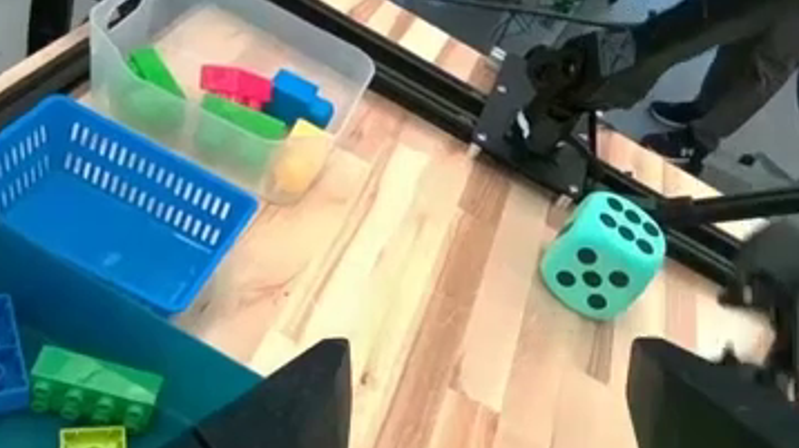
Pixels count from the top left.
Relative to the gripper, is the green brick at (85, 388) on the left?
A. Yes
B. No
A
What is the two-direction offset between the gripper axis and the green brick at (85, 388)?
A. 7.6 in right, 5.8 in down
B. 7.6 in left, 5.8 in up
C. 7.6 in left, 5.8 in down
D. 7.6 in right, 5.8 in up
C
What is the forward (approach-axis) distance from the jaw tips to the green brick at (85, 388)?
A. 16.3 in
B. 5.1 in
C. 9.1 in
C
